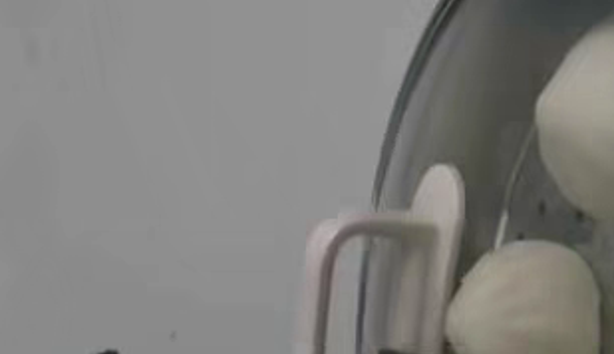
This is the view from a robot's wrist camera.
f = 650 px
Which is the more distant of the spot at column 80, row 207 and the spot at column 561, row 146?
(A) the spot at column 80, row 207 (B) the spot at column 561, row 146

A

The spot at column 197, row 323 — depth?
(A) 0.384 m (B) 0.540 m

B

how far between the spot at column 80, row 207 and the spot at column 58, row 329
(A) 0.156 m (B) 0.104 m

B

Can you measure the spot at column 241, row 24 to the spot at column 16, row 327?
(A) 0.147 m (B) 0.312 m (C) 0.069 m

B

